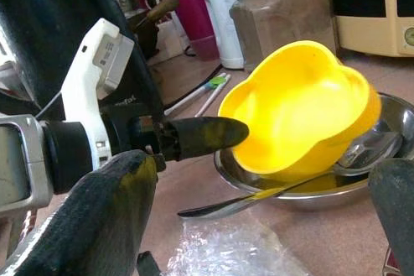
Give me the width of the bowl near column 301, row 108, please. No need to be exact.
Answer:
The bowl near column 301, row 108: about 102 mm.
